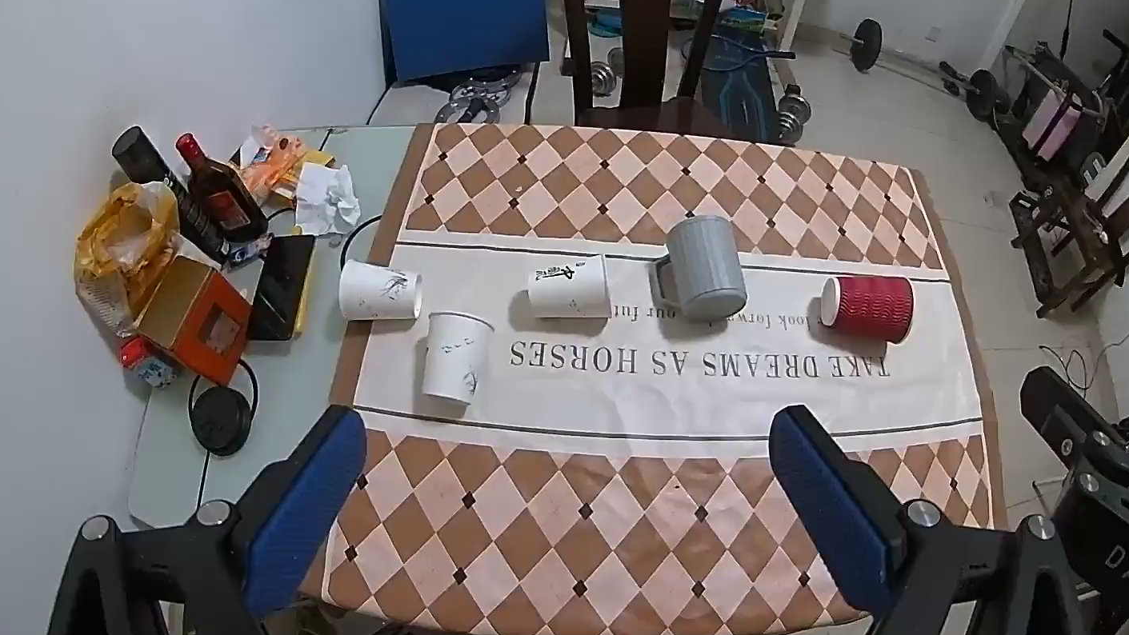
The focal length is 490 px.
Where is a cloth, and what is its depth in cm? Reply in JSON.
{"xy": [674, 507], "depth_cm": 45.3}
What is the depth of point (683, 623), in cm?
38.3
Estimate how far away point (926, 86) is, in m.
2.111
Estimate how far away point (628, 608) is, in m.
0.395
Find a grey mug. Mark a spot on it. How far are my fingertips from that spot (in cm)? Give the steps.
Where the fingertips would meet: at (561, 392), depth ~ 13.1 cm
Grey mug: at (703, 281), depth ~ 51.5 cm
Forward = object depth - fingertip depth = 51.5 - 13.1 = 38.4 cm
Right of the fingertips ~ 15.2 cm
Down from the fingertips ~ -1.6 cm
Distance = sqrt(forward**2 + right**2 + down**2) = sqrt(38.4**2 + 15.2**2 + (-1.6)**2) = 41.3 cm
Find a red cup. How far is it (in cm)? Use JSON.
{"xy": [870, 309], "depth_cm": 50.3}
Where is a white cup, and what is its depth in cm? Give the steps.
Pixel: (454, 359)
Edges: (447, 400), (463, 313)
Apparent span = sqrt((463 - 447)**2 + (400 - 313)**2) = 88 px
Physical span ~ 9.1 cm
Depth = focal length * physical span / apparent span = 490 * 9.1 / 88 = 50.7 cm
